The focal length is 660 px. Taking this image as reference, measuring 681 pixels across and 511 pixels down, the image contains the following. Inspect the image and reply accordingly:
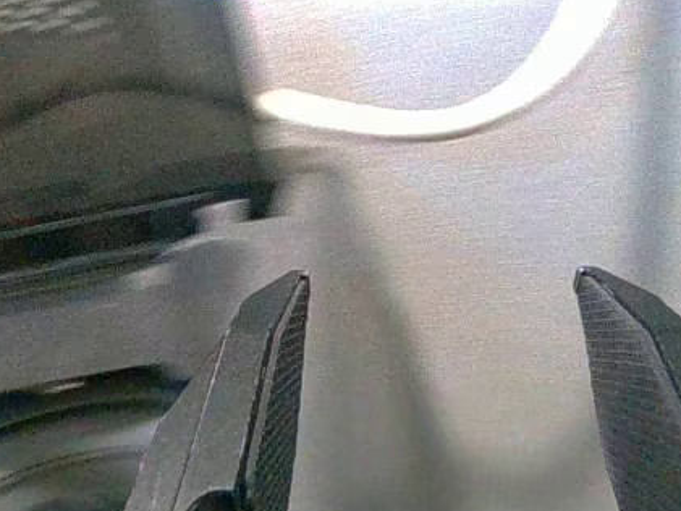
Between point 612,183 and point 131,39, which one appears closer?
point 131,39

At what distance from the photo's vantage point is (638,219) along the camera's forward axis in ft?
1.693

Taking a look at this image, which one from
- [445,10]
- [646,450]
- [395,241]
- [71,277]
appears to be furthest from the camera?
[395,241]

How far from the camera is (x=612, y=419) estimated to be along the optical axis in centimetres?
10.0

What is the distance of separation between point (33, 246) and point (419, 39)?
294 millimetres

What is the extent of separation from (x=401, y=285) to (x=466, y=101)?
0.166 metres

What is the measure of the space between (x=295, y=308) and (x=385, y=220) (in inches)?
17.27

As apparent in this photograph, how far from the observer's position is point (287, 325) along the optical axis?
95mm

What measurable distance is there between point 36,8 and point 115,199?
110 millimetres

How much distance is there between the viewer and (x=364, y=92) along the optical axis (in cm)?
48.6

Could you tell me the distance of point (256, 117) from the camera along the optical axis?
34.8cm

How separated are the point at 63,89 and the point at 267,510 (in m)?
0.340

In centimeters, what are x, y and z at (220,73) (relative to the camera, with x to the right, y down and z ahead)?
(-6.3, -9.6, 34.2)

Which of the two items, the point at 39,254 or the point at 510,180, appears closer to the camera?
the point at 39,254

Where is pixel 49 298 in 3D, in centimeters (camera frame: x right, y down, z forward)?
(-17.3, 2.5, 39.9)

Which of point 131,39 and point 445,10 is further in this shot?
point 445,10

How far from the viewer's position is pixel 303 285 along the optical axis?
10.9 centimetres

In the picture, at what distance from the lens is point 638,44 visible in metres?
0.455

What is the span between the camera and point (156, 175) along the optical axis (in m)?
0.372

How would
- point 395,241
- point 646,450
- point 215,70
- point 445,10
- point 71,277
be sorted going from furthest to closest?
point 395,241, point 445,10, point 71,277, point 215,70, point 646,450

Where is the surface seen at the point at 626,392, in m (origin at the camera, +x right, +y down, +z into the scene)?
(0.040, 0.019, 0.092)

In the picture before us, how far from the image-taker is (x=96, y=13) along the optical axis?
33.9 centimetres

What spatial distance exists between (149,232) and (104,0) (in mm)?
126
